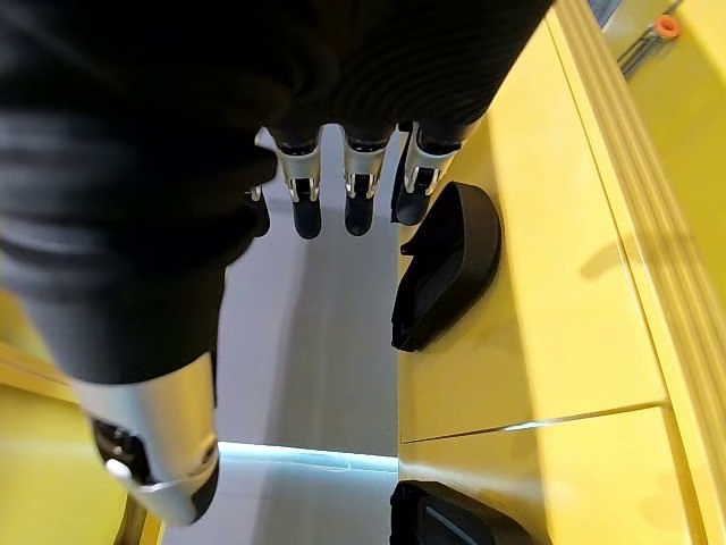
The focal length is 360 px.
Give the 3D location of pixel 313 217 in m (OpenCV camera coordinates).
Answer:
(-0.017, -0.039, 0.193)

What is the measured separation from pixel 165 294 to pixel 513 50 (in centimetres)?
7.7

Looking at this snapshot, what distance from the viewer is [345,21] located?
54mm

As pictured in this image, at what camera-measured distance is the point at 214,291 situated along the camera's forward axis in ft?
0.207

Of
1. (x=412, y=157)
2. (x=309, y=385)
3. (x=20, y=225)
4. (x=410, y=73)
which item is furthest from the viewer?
(x=309, y=385)

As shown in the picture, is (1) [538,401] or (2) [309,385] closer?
(1) [538,401]

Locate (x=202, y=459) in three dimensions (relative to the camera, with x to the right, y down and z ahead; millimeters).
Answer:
(-32, 37, 79)

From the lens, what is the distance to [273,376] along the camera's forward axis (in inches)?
31.08

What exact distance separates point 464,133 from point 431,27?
6.9cm

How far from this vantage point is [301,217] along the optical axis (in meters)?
0.194

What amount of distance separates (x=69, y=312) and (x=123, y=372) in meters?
0.014

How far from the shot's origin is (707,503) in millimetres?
153

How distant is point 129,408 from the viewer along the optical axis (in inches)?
2.58

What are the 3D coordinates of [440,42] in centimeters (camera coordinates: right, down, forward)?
(1.7, -4.3, 6.3)

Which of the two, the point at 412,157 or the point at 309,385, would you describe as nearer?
the point at 412,157

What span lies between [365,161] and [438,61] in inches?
3.65

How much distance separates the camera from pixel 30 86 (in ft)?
0.131

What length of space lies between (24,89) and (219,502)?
32.24 inches

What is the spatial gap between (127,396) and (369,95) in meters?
0.075

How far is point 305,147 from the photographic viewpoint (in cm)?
14.6

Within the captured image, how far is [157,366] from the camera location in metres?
0.063

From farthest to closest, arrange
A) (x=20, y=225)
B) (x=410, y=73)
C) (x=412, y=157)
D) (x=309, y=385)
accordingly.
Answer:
(x=309, y=385), (x=412, y=157), (x=410, y=73), (x=20, y=225)

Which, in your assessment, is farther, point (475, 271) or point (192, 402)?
point (475, 271)
